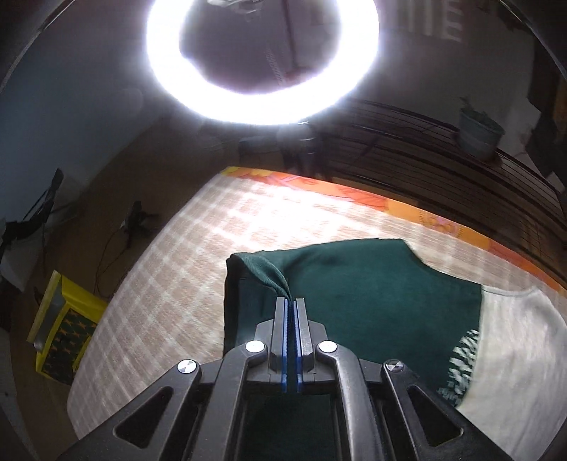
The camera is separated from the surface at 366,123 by 22 in.
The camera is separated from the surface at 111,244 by 32 in.
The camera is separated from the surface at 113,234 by 33 in.
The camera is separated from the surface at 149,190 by 37 in.
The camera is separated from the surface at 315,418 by 6 in.
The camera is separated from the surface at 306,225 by 11 in.
